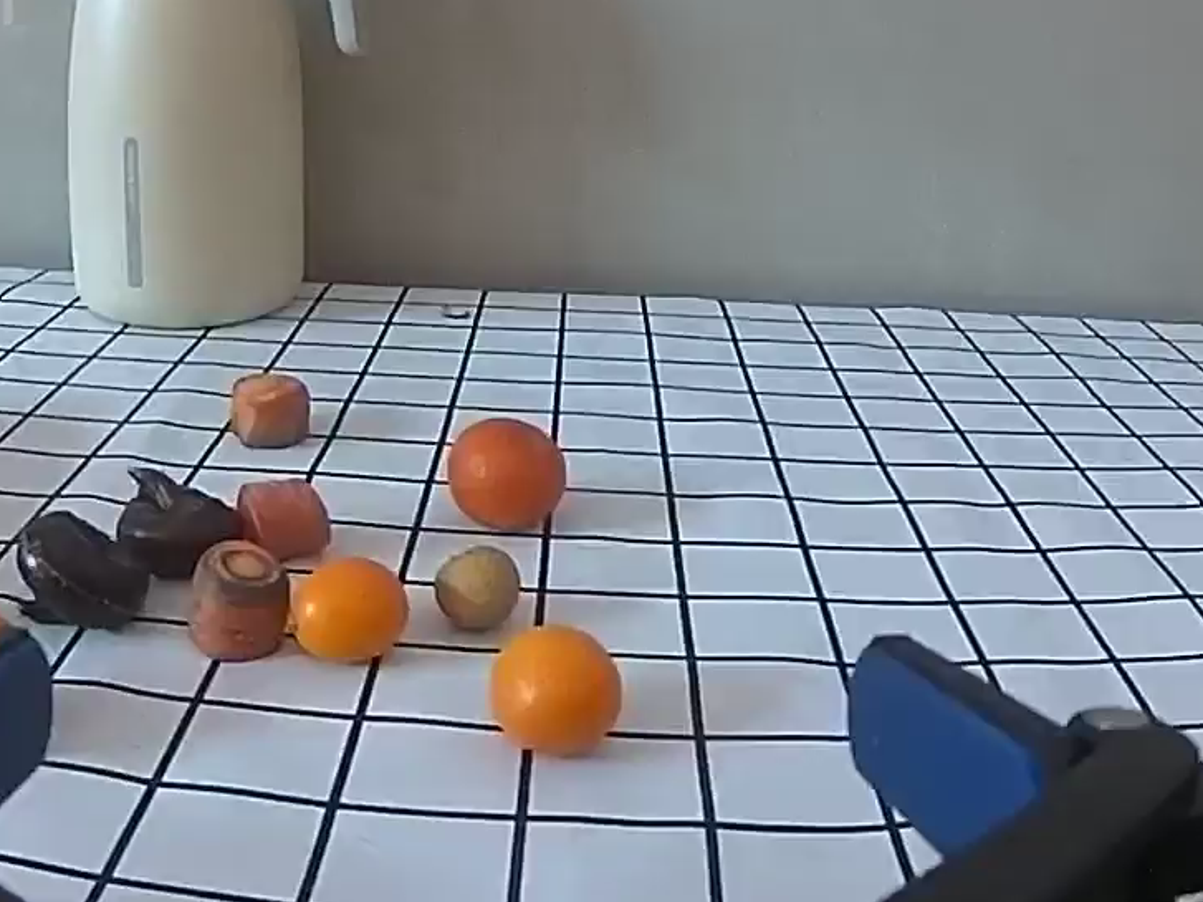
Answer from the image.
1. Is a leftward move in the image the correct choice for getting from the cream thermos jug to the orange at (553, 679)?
No.
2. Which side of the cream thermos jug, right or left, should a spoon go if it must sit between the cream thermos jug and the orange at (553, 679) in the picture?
Right.
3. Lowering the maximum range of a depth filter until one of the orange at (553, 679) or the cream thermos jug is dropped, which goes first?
The cream thermos jug.
